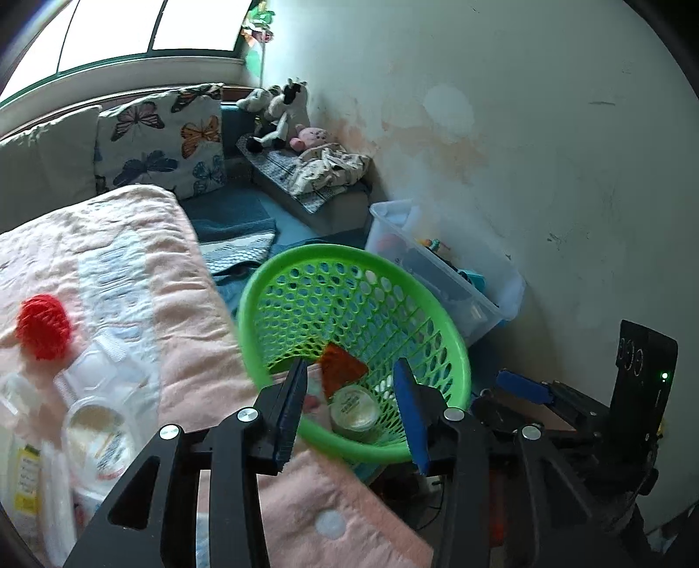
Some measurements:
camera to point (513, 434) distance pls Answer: 2.7 inches.
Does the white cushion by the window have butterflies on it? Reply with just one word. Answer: Yes
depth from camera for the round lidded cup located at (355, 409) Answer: 14.2 inches.
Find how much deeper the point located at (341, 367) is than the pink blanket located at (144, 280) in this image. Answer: 8.4 inches.
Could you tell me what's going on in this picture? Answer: A robot gripper is positioned in front of a green plastic basket holding a few items, next to a pink-covered surface with clear containers, in a room with a cushioned seat, stuffed toys and a worn wall.
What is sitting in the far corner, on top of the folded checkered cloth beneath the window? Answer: It is a small group of stuffed animals.
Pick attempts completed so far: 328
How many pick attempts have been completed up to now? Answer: 328 pick attempts
